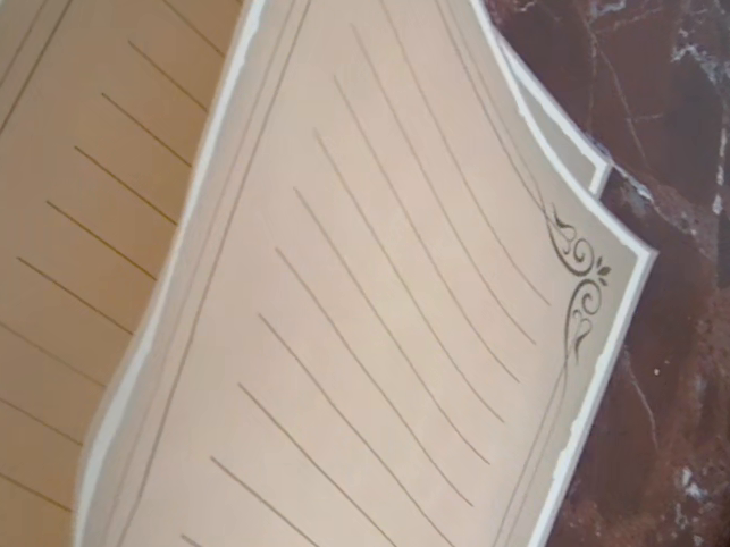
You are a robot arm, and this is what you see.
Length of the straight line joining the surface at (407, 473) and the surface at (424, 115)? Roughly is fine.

3 inches.

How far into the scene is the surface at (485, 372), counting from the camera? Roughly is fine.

9 inches.

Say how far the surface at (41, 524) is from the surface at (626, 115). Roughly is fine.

9 inches.

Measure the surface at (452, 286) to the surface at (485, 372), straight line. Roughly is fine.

1 inch.

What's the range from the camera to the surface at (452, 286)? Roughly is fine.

9 inches.

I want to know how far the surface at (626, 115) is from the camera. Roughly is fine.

11 inches.

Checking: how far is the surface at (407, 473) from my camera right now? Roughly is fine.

8 inches.

